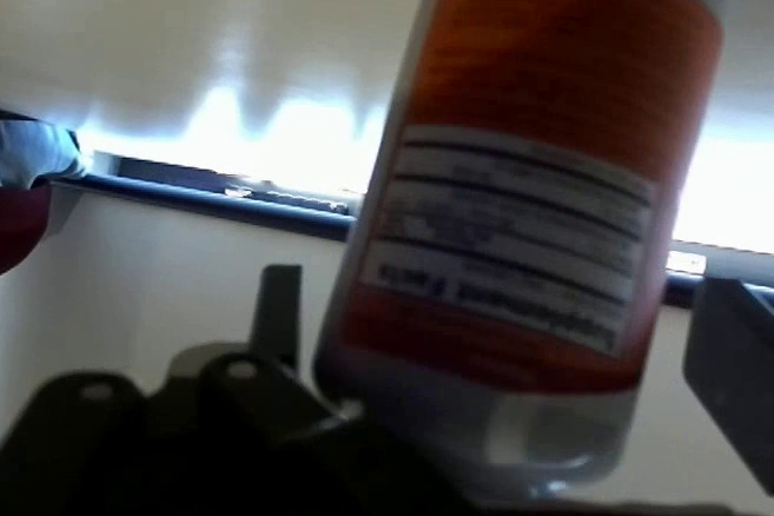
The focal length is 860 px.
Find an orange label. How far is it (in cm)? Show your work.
Pixel: (508, 289)
Endpoints: (398, 134), (676, 203)
Size in the image = √((676 - 398)² + (203 - 134)²) = 286 px
True size ≈ 4.6 cm
Distance = focal length × true size / size in the image = 860 × 4.6 / 286 = 13.8 cm
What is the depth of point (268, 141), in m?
0.515
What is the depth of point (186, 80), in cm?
38.0
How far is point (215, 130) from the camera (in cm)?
51.8
